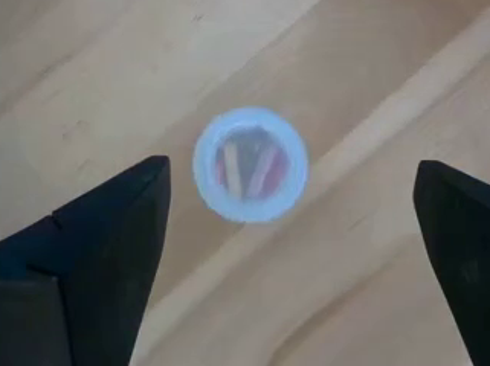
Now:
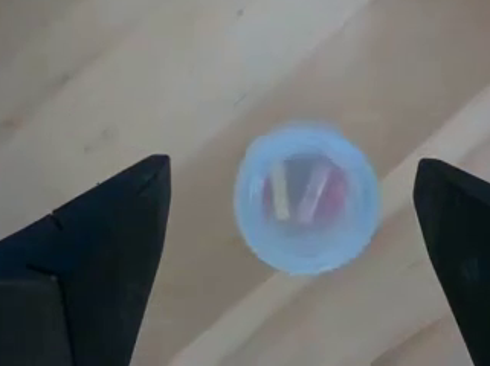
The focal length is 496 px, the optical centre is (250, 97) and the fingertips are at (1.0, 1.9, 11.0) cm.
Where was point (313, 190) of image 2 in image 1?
[261, 168]
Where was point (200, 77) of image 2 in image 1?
[165, 72]
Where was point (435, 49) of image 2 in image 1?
[363, 51]
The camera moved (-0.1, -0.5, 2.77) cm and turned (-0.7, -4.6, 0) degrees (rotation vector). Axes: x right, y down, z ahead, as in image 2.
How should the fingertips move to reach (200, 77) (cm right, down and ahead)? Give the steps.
In image 1: (165, 72)
Lens distortion: small, but the point shifts too little to triangulate reliably
Depth ≈ 17.0 cm
Right of the camera = (x − centre x) × depth / focal length = (200 − 250) × 17.0 / 496 = -1.7 cm
Down from the camera = (y − centre y) × depth / focal length = (77 − 97) × 17.0 / 496 = -0.7 cm
From the fingertips = (right, down, depth) − fingertips = (-1.7, -0.7, 17.0) − (1.0, 1.9, 11.0) = (-2.7, -2.6, 6.0) cm
Between the fingers? no
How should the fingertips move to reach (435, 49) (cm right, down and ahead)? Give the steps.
In image 1: (363, 51)
Lens distortion: small
With the camera's turn undone = (363, 51) rotated by (0.7, 4.6, 0) degrees = (406, 44)
Parallax in x = 406 − 435 = -29 px
Pixels from centre = 406 − 250 = 156 px
Depth = (focal length × move right − pixels from centre × move ahead) / parallax = (496 × (-0.1) − 156 × 2.77) / (-29) = (-49.6 − 432.12) / (-29) = -481.72 / (-29) = 16.6 cm
Right of the camera = (x − centre x) × depth / focal length = (435 − 250) × 16.6 / 496 = 6.2 cm
Down from the camera = (y − centre y) × depth / focal length = (49 − 97) × 16.6 / 496 = -1.6 cm
From the fingertips = (right, down, depth) − fingertips = (6.2, -1.6, 16.6) − (1.0, 1.9, 11.0) = (5.2, -3.5, 5.6) cm
Between the fingers? no
